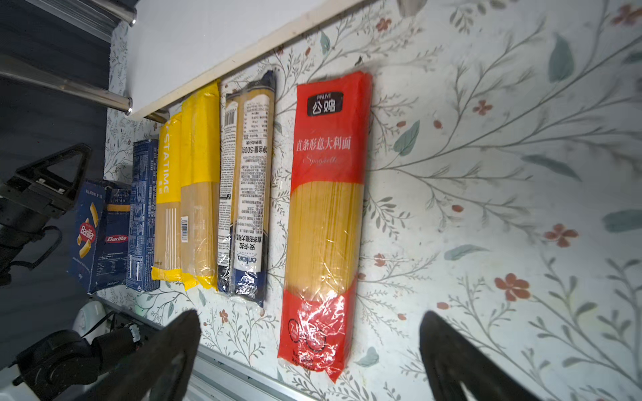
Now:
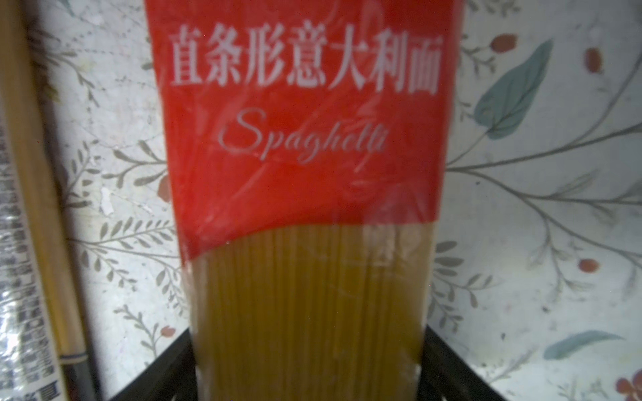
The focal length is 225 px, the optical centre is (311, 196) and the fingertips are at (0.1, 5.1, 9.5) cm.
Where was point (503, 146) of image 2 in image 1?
[406, 158]
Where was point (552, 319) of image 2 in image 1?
[444, 236]
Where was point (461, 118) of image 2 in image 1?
[388, 150]
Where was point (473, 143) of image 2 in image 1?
[394, 158]
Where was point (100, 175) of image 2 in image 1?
[280, 177]
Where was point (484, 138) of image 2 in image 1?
[398, 156]
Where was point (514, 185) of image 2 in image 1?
[413, 173]
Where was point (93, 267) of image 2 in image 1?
[274, 206]
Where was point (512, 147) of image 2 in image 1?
[410, 158]
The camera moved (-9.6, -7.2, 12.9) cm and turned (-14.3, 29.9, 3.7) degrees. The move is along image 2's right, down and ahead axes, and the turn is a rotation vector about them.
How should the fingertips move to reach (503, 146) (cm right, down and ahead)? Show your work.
Same point in image 1: (406, 158)
Lens distortion: small
With the camera's turn undone = (406, 158) rotated by (14.3, -29.9, -3.7) degrees = (281, 98)
Disparity in x = 281 − 503 = -222 px
Pixels from centre = 281 − 311 = -30 px
Depth = (focal length × move right − pixels from centre × move ahead) ÷ disparity = (225 × (-9.6) − (-30) × 12.9) ÷ (-222) = (-2160 − (-387)) ÷ (-222) = -1773 ÷ (-222) = 8.0 cm
Right of the camera = (x − centre x) × depth ÷ focal length = (503 − 311) × 8.0 ÷ 225 = 6.8 cm
Down from the camera = (y − centre y) × depth ÷ focal length = (146 − 196) × 8.0 ÷ 225 = -1.8 cm
Offset = (right, down, depth) − fingertips = (6.8, -1.8, 8.0) − (0.1, 5.1, 9.5) = (6.7, -6.9, -1.5) cm
Between the fingers? no
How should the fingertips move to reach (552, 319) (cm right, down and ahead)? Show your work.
Same point in image 1: (444, 236)
Lens distortion: small
With the camera's turn undone = (444, 236) rotated by (14.3, -29.9, -3.7) degrees = (313, 173)
Disparity in x = 313 − 552 = -239 px
Pixels from centre = 313 − 311 = 2 px
Depth = (focal length × move right − pixels from centre × move ahead) ÷ disparity = (225 × (-9.6) − 2 × 12.9) ÷ (-239) = (-2160 − 25.8) ÷ (-239) = -2185.8 ÷ (-239) = 9.1 cm
Right of the camera ≈ 9.8 cm
Down from the camera ≈ 4.7 cm
Offset = (right, down, depth) − fingertips = (9.8, 4.7, 9.1) − (0.1, 5.1, 9.5) = (9.7, -0.4, -0.4) cm
Between the fingers? no
